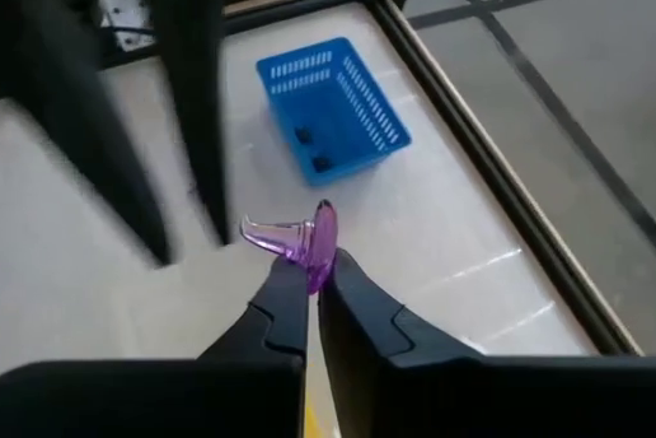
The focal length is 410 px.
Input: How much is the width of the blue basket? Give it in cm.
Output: 12 centimetres.
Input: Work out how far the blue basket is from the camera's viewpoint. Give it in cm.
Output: 48 centimetres.
